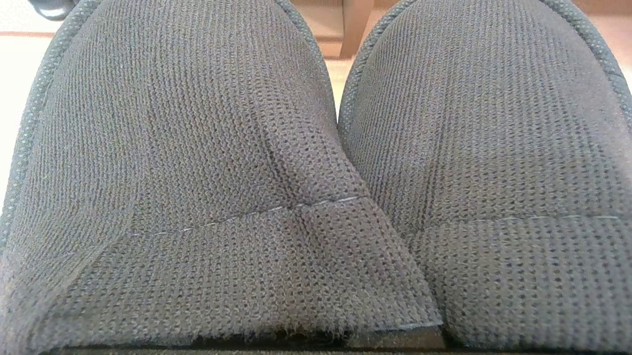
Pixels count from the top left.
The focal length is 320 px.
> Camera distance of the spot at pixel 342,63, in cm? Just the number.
68.1
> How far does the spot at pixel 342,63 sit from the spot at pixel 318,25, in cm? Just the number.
9.5
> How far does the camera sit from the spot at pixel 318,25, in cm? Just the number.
62.3
